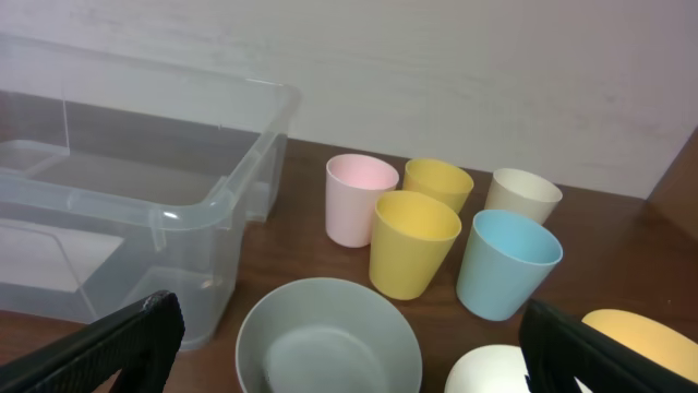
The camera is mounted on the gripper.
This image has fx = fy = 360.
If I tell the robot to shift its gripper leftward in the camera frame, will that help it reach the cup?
no

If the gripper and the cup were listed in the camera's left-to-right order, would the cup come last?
yes

